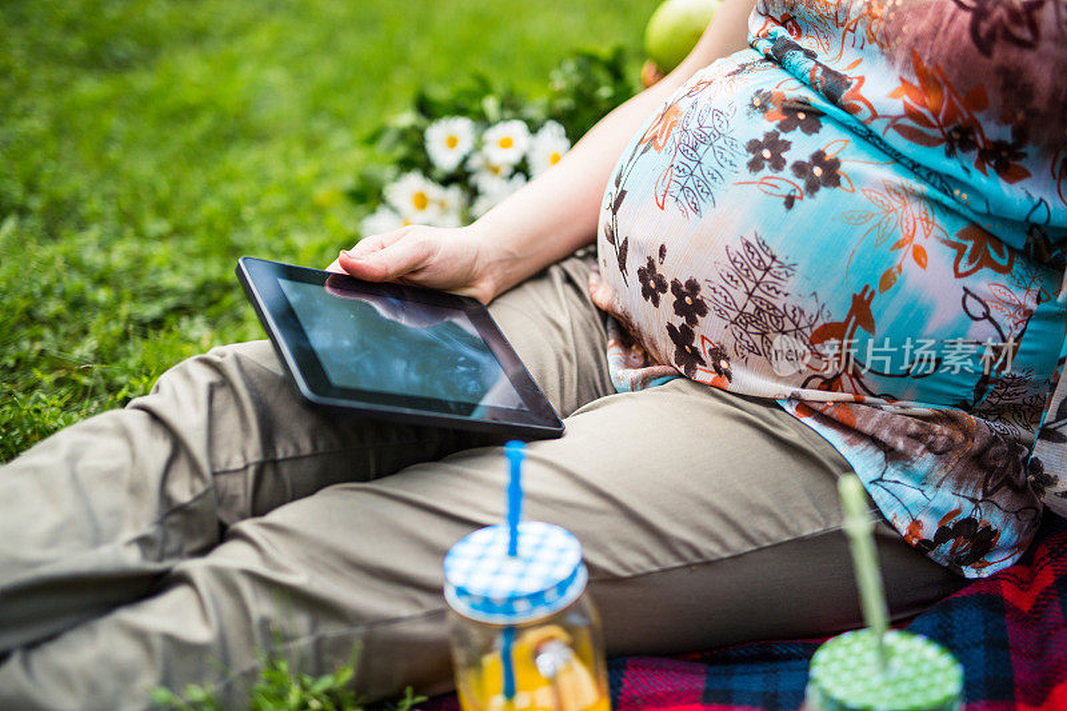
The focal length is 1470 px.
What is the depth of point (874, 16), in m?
0.887
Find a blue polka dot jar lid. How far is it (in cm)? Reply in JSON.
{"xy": [514, 575], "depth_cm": 72.8}
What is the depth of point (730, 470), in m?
0.893
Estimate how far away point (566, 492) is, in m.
0.874
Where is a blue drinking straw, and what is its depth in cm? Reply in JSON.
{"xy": [514, 551], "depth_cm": 74.3}
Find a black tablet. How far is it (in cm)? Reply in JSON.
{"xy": [395, 351], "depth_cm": 90.8}
